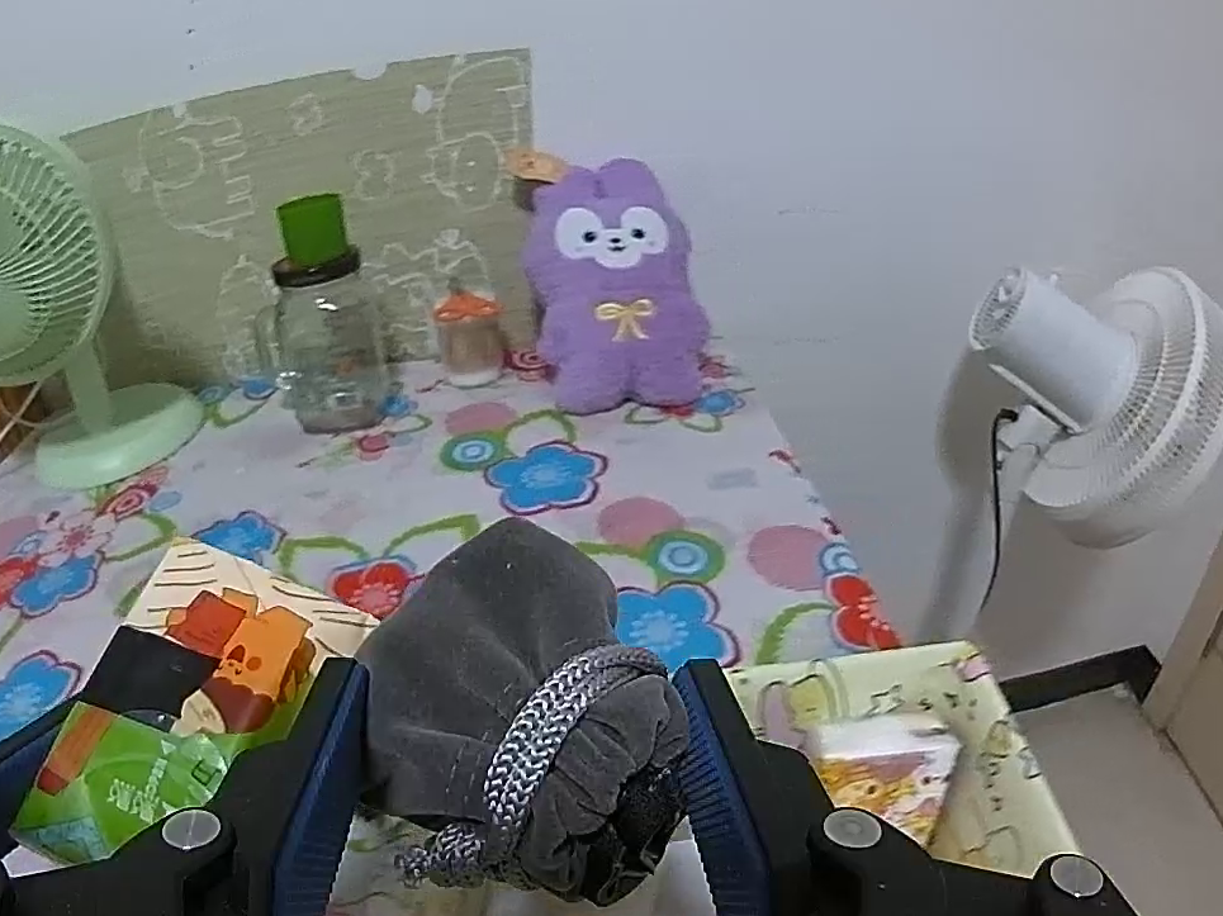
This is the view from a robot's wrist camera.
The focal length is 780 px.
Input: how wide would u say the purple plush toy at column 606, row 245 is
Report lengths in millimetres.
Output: Maybe 126 millimetres.
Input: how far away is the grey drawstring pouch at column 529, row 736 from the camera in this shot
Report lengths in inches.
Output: I'd estimate 4.0 inches.
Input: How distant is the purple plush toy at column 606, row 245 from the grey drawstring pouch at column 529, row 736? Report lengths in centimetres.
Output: Around 54.9 centimetres.
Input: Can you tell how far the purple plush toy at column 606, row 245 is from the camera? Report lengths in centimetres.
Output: Roughly 59.8 centimetres.
